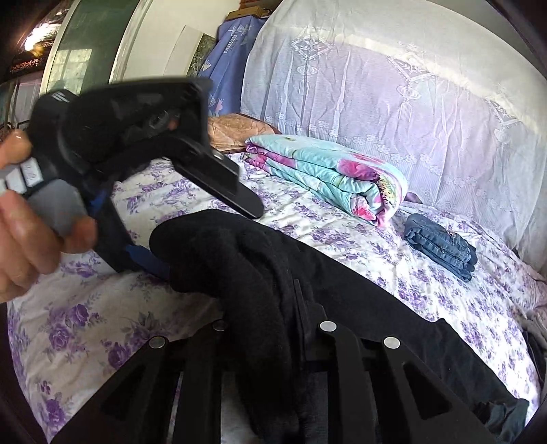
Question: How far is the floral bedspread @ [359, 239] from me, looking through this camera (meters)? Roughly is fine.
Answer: ~0.34 meters

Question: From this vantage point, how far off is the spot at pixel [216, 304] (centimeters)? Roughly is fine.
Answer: ~16 centimeters

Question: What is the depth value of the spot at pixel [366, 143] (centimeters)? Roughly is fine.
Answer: ~74 centimeters

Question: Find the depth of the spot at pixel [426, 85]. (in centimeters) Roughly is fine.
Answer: ~50 centimeters

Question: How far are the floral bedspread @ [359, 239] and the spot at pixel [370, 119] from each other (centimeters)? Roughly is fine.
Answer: ~62 centimeters

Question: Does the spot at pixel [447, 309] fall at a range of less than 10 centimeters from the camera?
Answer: no

